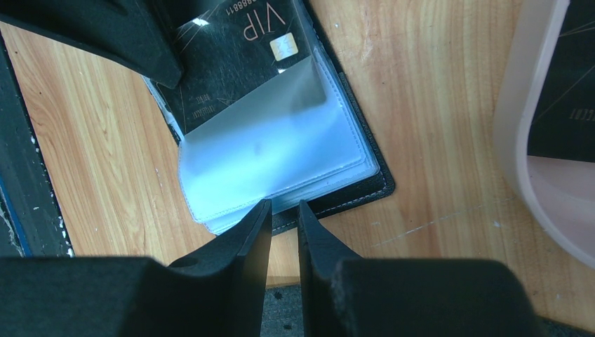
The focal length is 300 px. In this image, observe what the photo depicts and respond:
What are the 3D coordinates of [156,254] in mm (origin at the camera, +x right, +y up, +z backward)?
(-95, -60, -206)

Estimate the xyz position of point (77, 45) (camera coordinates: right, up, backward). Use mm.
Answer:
(-92, 51, -126)

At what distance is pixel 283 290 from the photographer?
6.32 inches

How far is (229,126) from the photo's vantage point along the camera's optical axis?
0.149 meters

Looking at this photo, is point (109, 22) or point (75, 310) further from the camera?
point (109, 22)

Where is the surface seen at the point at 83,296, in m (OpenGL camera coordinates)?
(-0.022, -0.014, -0.031)

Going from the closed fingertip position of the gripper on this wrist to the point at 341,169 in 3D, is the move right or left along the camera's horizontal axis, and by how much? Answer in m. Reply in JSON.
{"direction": "right", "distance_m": 0.026}

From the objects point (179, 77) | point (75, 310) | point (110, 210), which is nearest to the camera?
point (75, 310)

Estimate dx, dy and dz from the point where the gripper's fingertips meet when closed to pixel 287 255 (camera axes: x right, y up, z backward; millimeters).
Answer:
(2, -29, -15)

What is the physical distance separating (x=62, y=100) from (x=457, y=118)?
0.249 metres

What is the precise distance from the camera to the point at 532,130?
10.0 cm

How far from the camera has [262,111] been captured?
140mm

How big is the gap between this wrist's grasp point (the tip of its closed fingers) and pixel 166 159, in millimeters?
84

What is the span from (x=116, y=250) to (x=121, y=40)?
16.0 cm

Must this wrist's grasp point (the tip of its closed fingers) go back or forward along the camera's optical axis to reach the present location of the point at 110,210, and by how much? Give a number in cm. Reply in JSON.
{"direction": "forward", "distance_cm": 6.7}

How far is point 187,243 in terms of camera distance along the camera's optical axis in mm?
192

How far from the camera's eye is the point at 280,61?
0.135 meters

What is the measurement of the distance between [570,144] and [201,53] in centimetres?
15.1

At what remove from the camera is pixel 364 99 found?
13.2 cm

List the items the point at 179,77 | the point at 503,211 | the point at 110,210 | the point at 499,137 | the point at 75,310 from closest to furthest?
the point at 75,310 < the point at 499,137 < the point at 503,211 < the point at 179,77 < the point at 110,210

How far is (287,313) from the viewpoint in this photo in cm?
16.3

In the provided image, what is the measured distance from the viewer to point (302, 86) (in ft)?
0.433

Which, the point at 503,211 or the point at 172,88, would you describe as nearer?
the point at 503,211

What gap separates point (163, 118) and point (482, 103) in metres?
0.164

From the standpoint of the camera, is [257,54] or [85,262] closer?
[85,262]

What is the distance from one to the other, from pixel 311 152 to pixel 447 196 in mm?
61

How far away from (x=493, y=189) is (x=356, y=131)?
0.059 metres
